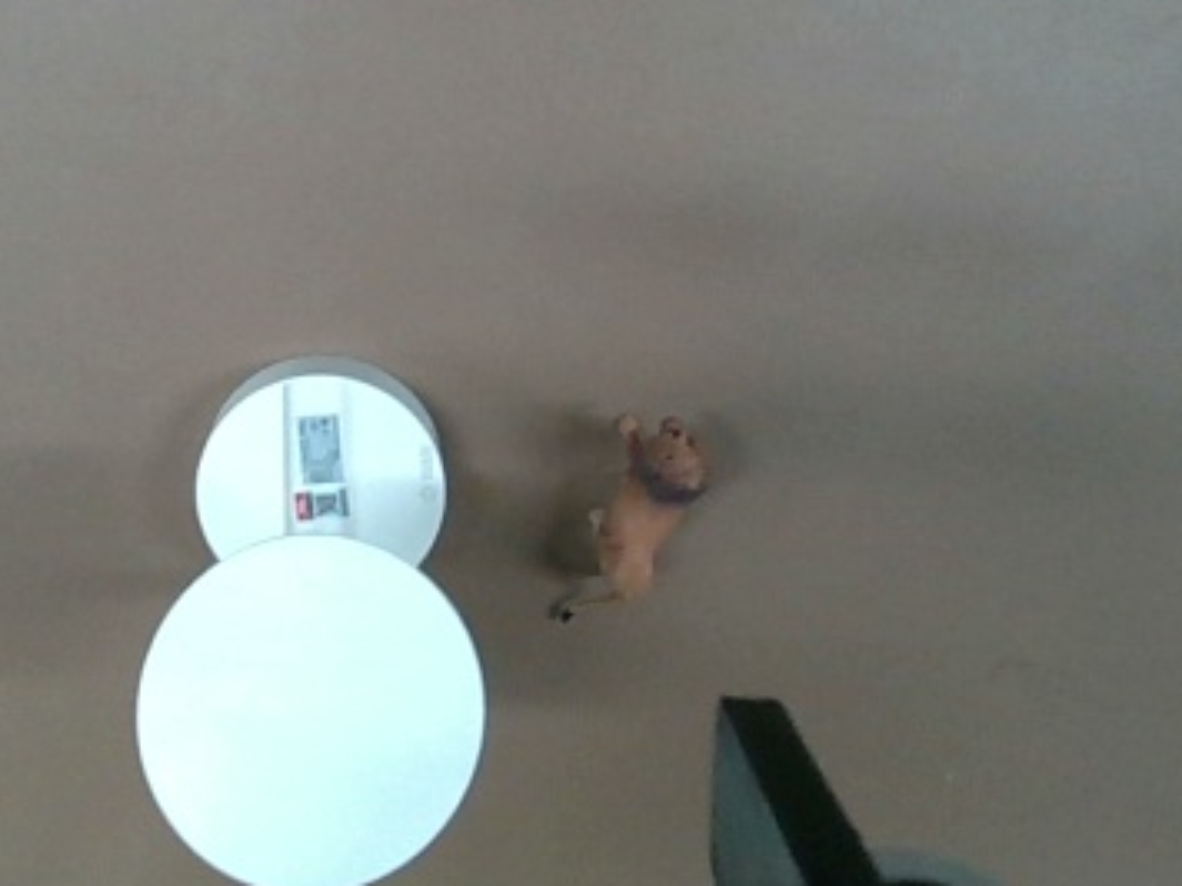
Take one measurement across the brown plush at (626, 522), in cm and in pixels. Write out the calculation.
True span ≈ 4.1 cm
Edges: (592, 510), (671, 538)
Apparent span = √((671 - 592)² + (538 - 510)²) = 84 px
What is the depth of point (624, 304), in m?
0.632
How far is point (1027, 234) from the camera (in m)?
0.633
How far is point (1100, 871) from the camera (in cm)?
70.5
